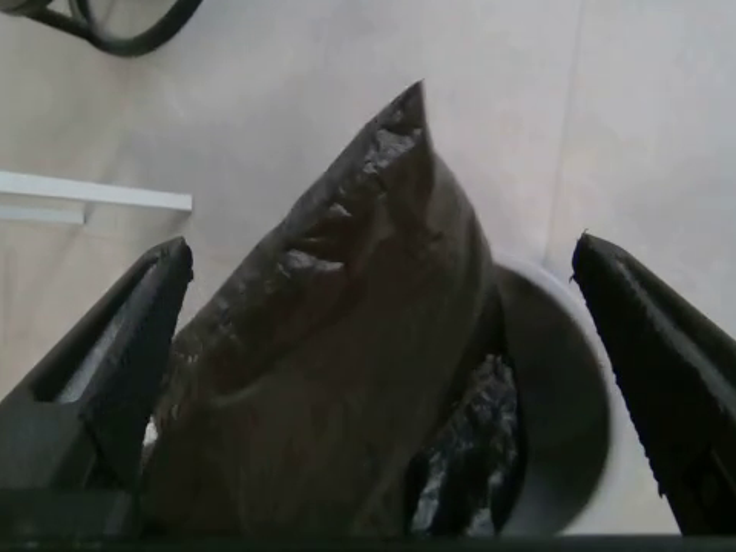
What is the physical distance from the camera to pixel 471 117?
577 millimetres

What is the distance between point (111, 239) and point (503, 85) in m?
0.726

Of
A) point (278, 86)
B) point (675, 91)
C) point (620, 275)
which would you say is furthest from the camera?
point (278, 86)

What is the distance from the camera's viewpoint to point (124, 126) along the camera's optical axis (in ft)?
2.924

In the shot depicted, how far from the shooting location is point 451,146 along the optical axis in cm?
59.1

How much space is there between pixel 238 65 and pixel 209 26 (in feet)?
0.340

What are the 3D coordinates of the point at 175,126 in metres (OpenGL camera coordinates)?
(-0.326, 0.253, -0.826)

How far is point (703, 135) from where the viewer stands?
18.76 inches

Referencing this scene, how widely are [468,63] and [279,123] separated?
282mm

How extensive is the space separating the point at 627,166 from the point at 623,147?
0.019m

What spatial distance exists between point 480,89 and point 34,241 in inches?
37.96

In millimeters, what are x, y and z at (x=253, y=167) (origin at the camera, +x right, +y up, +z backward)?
(-172, 163, -740)

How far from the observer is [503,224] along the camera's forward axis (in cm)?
56.3

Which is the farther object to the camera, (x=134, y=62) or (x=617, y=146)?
(x=134, y=62)

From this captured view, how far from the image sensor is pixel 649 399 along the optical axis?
0.123m

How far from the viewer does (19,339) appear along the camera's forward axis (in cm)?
104.5

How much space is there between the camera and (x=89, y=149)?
3.087 ft

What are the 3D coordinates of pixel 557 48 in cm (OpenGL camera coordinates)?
(20.4, 24.5, -53.7)

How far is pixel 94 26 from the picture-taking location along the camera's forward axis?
3.074ft

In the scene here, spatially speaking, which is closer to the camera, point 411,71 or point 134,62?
point 411,71

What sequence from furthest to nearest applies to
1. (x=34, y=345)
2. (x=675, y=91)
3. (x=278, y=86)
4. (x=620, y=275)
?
1. (x=34, y=345)
2. (x=278, y=86)
3. (x=675, y=91)
4. (x=620, y=275)

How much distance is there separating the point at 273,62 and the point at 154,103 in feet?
0.875

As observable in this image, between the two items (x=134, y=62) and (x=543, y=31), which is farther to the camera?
(x=134, y=62)
